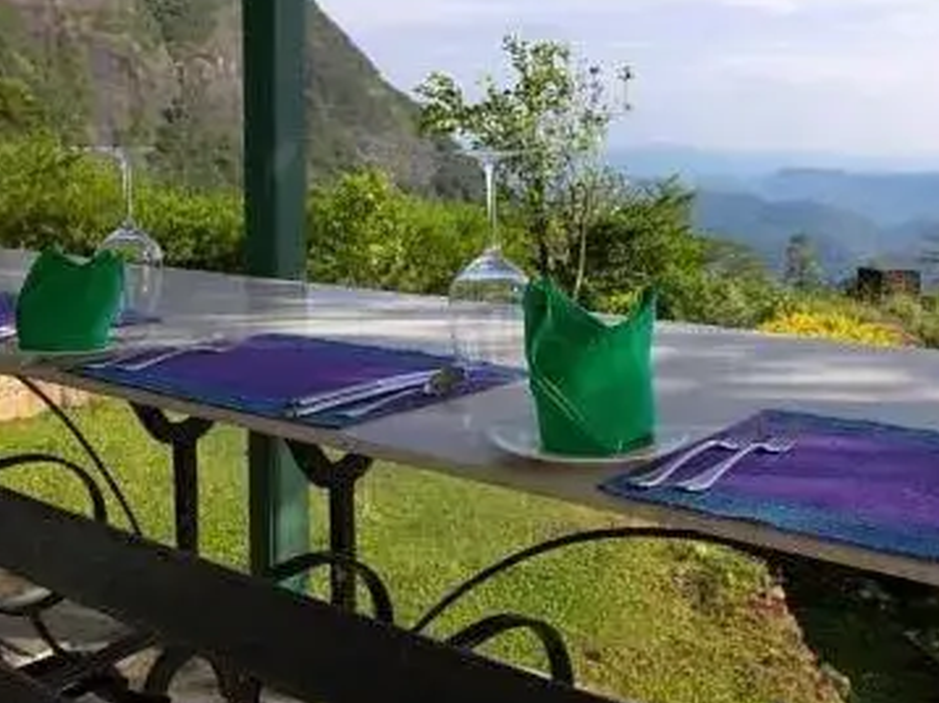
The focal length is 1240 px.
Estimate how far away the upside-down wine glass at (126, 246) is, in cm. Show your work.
Opposite edges: (106, 150), (157, 313)
True size ≈ 30.9 cm
Size in pixels = √((157 - 106)² + (313 - 150)²) = 171 px
Depth = focal length · true size / size in pixels = 1240 · 30.9 / 171 = 224.1 cm
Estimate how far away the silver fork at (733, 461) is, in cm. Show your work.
Opposite edges: (677, 488), (779, 438)
True size ≈ 11.3 cm
Size in pixels = √((779 - 677)² + (488 - 438)²) = 114 px
Depth = focal length · true size / size in pixels = 1240 · 11.3 / 114 = 122.9 cm
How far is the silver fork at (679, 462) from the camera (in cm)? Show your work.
Opposite edges: (637, 491), (741, 437)
True size ≈ 11.8 cm
Size in pixels = √((741 - 637)² + (491 - 437)²) = 117 px
Depth = focal length · true size / size in pixels = 1240 · 11.8 / 117 = 125.1 cm
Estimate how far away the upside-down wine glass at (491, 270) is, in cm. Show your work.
Opposite edges: (494, 156), (480, 369)
True size ≈ 29.3 cm
Size in pixels = √((494 - 480)² + (369 - 156)²) = 213 px
Depth = focal length · true size / size in pixels = 1240 · 29.3 / 213 = 170.6 cm
